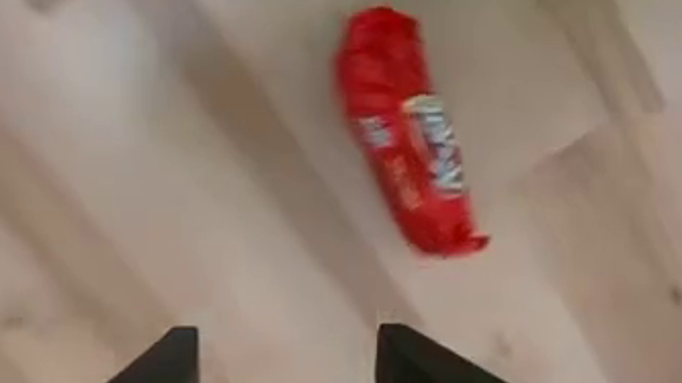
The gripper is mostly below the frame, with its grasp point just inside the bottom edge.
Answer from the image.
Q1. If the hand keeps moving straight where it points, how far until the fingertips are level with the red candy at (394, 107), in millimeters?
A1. Approximately 97 millimeters.

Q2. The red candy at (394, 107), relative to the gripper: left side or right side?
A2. Right.

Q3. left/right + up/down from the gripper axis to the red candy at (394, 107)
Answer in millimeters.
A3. 32 millimeters right, 26 millimeters up.

